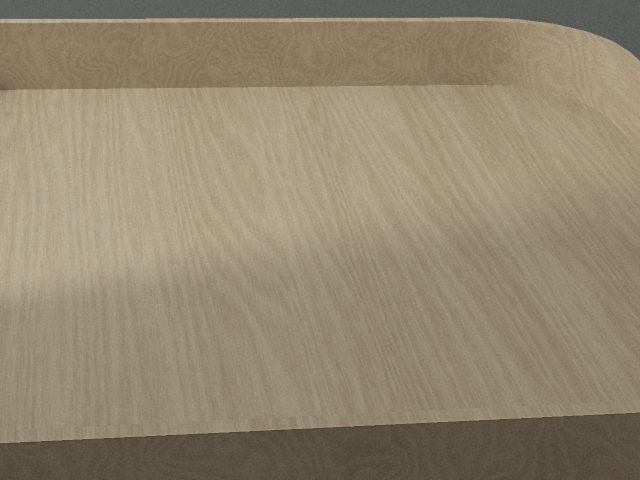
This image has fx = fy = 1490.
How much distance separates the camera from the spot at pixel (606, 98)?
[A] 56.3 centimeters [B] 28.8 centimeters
A
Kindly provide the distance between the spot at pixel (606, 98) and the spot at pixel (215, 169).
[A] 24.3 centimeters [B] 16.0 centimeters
B
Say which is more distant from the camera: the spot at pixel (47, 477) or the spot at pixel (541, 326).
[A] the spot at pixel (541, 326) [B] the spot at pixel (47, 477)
A
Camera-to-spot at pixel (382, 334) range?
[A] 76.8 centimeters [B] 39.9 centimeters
B
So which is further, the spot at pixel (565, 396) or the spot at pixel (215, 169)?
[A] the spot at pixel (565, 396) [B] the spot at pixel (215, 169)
B
